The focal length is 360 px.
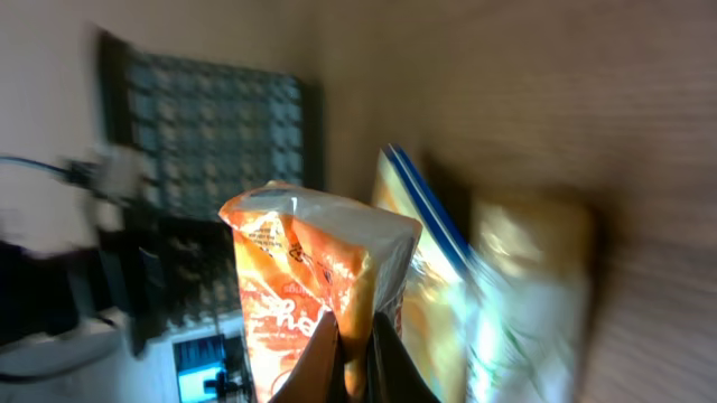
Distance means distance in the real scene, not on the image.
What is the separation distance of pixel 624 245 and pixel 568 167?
0.04 metres

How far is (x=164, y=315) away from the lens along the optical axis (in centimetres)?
25.0

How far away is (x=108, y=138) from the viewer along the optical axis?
404 mm

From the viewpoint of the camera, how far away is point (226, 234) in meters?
0.28

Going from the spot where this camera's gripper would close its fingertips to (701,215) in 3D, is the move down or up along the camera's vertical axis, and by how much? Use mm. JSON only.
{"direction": "up", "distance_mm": 29}

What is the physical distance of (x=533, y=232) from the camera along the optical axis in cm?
15.3

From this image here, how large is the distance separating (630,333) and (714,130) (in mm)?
89

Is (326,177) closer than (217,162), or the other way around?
(217,162)

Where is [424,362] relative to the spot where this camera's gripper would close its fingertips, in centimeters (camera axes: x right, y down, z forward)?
(4.5, 7.2, 14.3)

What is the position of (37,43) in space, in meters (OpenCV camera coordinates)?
(-0.576, -0.285, 0.653)

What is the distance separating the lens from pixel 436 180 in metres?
0.29

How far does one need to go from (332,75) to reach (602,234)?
415 millimetres

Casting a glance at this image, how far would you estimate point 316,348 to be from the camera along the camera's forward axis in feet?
0.24

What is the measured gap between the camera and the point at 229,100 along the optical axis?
1.570 feet

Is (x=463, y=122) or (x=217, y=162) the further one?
(x=217, y=162)

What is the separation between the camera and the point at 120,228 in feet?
0.90

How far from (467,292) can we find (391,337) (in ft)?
0.39

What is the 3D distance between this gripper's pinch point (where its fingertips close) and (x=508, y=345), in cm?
9.9

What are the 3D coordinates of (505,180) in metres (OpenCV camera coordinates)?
(0.092, -0.012, 0.221)

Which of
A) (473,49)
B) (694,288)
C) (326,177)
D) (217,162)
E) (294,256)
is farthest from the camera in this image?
(326,177)

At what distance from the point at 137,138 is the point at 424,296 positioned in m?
0.39

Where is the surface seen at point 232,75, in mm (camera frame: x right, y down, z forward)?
(-164, -166, 484)

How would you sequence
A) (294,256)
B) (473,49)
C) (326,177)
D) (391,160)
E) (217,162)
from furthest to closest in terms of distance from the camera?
(326,177)
(217,162)
(391,160)
(473,49)
(294,256)

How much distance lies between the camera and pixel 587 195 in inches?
6.81

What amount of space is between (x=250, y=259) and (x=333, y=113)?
1.347 feet

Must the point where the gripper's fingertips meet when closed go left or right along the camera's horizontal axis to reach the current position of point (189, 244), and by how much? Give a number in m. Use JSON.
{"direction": "left", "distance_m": 0.118}
